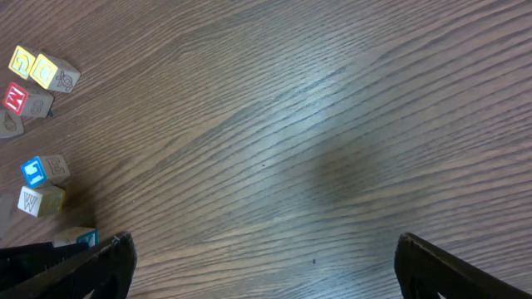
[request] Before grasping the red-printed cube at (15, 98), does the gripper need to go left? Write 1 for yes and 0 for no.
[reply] 1
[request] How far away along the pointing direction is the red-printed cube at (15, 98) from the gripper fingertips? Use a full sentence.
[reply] Ignoring sideways offset, the red-printed cube at (15, 98) is ahead of the fingertips along the tool axis by 23 cm.
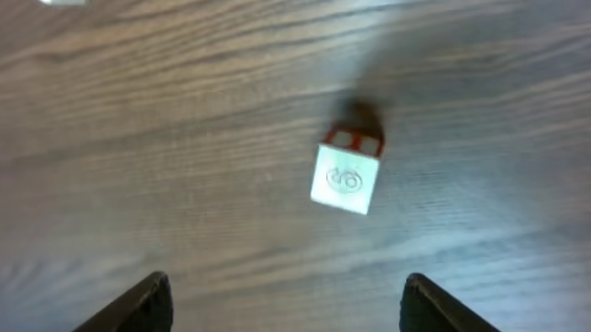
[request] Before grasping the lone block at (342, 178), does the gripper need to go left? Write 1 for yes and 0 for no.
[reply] 0
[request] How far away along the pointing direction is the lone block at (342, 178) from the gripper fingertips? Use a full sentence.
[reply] Ignoring sideways offset, the lone block at (342, 178) is ahead of the fingertips along the tool axis by 9 cm.
